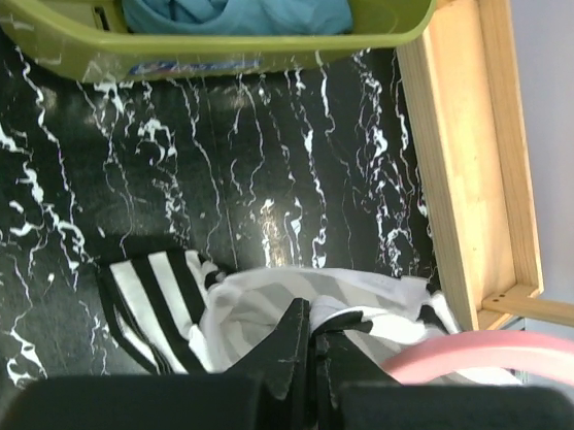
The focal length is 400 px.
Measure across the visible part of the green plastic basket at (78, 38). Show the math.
True size ~ 33.3 cm
Opposite edges: (14, 41), (408, 41)
Size in pixels = 408 - 14 = 394 px
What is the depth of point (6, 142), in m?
0.343
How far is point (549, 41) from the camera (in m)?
0.698
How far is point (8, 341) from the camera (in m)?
0.353
